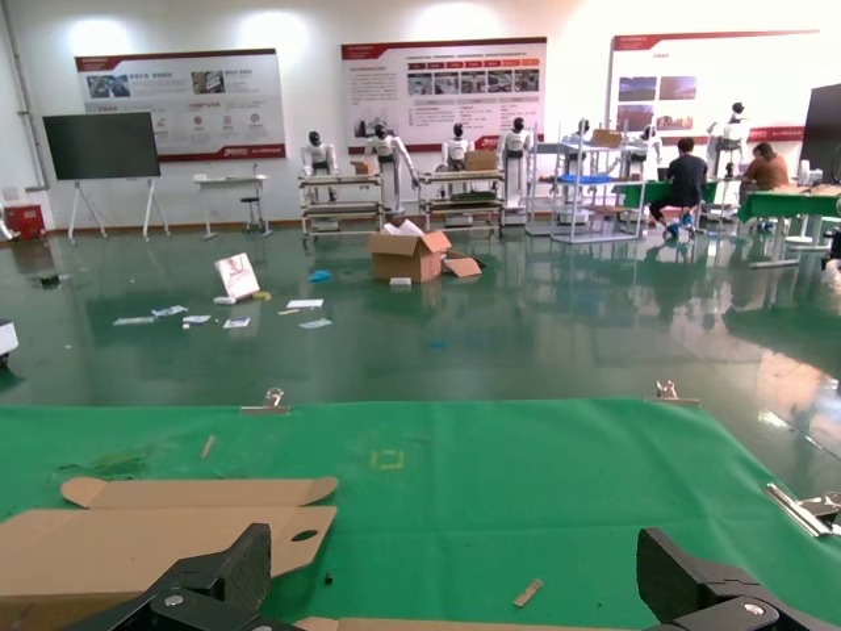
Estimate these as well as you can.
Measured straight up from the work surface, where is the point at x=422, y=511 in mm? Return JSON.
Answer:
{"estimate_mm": 0}
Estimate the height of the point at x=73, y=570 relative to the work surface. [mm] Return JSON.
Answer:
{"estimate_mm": 41}
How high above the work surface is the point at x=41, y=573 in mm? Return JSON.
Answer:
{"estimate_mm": 43}
